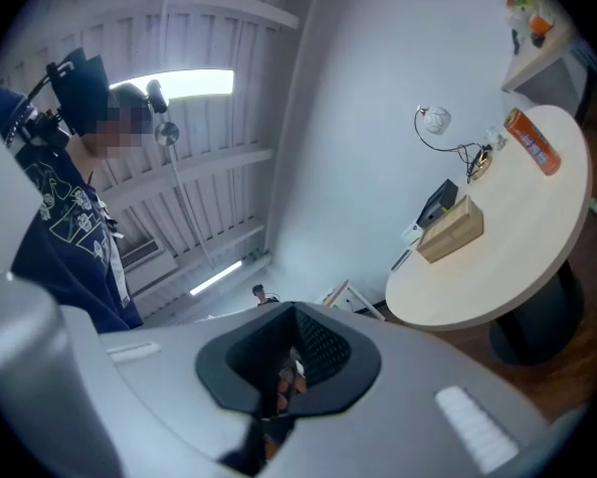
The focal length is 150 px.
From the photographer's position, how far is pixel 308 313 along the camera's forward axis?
88 millimetres

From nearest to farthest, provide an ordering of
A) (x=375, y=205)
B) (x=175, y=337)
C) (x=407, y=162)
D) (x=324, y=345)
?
(x=175, y=337)
(x=324, y=345)
(x=407, y=162)
(x=375, y=205)

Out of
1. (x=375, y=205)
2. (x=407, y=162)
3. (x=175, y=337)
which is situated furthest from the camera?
(x=375, y=205)

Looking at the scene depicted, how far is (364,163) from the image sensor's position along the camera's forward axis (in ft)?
4.186

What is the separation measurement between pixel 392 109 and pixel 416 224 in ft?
3.228

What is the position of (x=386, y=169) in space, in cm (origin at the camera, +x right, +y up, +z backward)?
(78.2, 60.4, -116.0)

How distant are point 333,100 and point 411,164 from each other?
0.961m

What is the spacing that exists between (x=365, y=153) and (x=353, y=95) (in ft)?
1.846

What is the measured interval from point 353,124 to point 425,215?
1.055 metres

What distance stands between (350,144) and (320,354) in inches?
63.90

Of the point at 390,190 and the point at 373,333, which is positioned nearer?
the point at 373,333

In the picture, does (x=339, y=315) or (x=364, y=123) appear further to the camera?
(x=364, y=123)

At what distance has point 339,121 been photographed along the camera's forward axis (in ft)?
4.009

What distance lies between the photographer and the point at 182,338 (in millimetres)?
52

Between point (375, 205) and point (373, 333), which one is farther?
point (375, 205)

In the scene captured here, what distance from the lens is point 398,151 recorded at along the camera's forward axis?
1016 millimetres

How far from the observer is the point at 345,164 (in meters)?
1.418

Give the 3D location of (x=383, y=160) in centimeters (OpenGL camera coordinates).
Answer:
(75.3, 68.1, -114.1)

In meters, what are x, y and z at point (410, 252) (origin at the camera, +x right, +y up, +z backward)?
(0.601, -0.075, -0.713)

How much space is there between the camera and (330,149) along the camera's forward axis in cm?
144.6

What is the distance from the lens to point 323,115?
128.5 centimetres

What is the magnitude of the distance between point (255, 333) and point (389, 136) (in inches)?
59.71

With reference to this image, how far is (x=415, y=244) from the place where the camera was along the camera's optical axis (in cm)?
72.2
